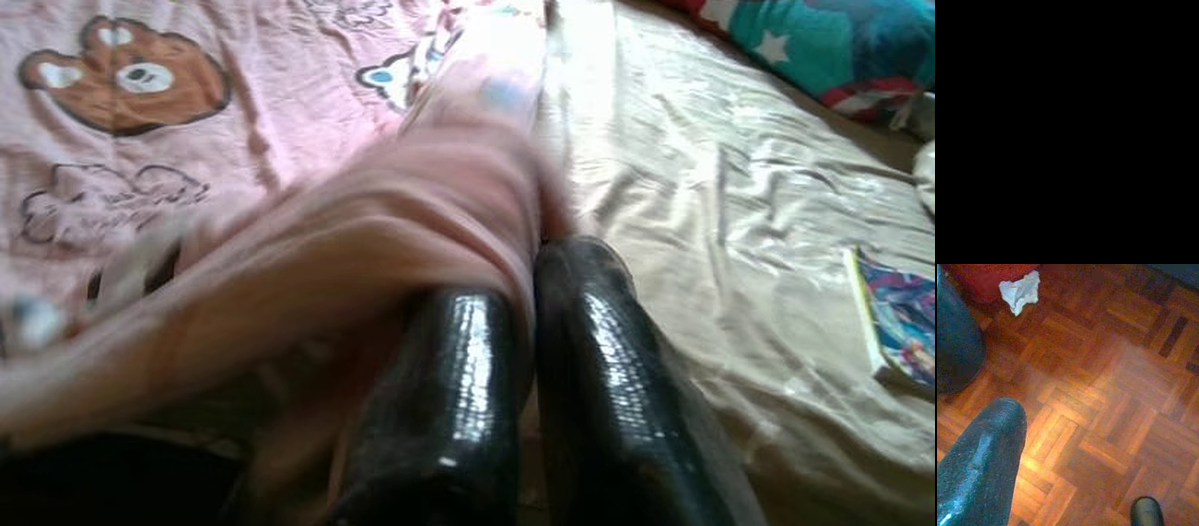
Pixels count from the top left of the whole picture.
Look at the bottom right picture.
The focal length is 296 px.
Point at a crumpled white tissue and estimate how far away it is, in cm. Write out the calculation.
Location: (1021, 292)
Edge pixels: (1003, 300), (1038, 288)
Size in the image = sqrt((1038 - 1003)^2 + (300 - 288)^2) = 37 px
Actual size: about 9.7 cm
Depth = focal length * actual size / size in the image = 296 * 9.7 / 37 = 77.6 cm
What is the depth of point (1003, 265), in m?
0.701
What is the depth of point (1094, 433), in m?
0.691
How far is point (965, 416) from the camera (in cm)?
72.2
